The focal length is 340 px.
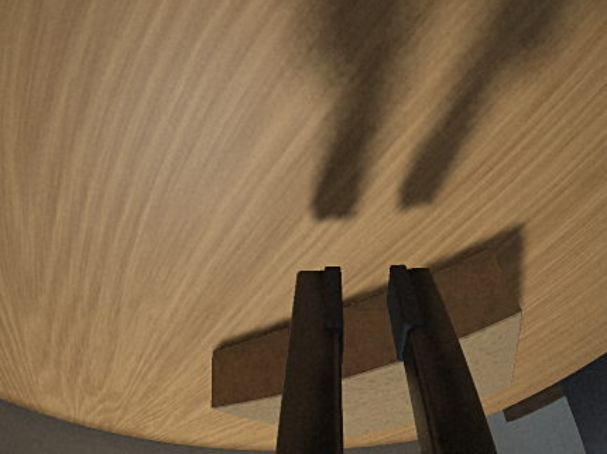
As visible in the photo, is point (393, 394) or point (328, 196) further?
point (393, 394)

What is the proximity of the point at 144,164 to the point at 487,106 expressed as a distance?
104 mm

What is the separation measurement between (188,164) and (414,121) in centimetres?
6.7

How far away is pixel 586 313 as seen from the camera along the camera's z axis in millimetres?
246

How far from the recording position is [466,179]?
0.109m

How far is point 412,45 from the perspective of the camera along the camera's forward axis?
75 mm

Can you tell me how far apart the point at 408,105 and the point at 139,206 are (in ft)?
0.294

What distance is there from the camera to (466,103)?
0.287 feet

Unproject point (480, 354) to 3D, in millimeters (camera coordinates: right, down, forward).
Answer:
(85, 63, 143)

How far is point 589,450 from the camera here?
0.974 m

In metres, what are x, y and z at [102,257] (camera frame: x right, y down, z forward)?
(-0.081, 0.013, 0.122)

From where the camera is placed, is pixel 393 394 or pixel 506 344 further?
pixel 393 394

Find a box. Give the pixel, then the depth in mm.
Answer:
(373,353), 140 mm

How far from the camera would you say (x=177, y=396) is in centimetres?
25.7

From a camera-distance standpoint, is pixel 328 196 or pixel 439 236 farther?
pixel 439 236

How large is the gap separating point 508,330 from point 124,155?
161mm

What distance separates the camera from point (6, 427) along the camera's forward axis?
0.315 meters

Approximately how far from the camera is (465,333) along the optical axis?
12.3cm
